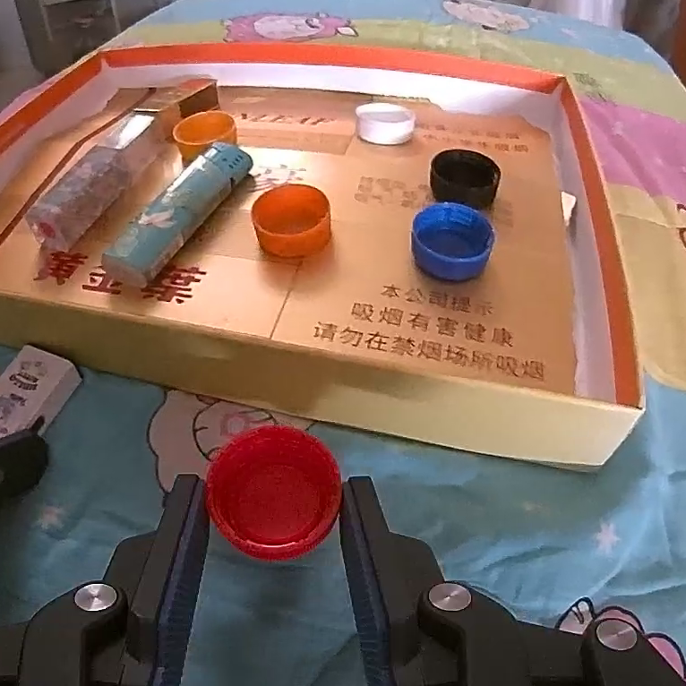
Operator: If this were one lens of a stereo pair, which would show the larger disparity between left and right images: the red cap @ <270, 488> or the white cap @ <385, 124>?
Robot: the red cap
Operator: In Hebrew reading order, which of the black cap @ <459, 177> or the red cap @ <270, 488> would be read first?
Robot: the black cap
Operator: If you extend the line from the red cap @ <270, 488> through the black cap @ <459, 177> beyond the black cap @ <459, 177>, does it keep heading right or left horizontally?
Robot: right
